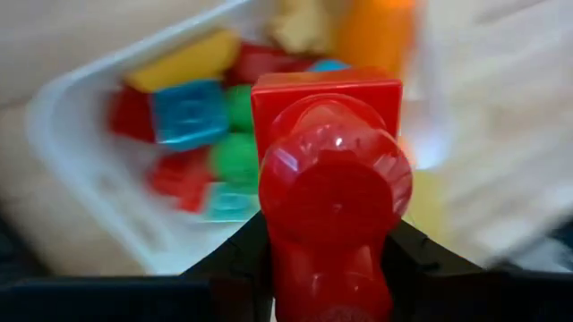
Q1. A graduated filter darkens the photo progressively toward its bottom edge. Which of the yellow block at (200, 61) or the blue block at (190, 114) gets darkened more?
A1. The blue block

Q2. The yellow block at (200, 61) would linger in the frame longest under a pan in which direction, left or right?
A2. Left

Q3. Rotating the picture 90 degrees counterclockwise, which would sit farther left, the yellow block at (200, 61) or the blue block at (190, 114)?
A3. The yellow block

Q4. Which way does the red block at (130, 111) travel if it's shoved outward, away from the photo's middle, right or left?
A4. Left

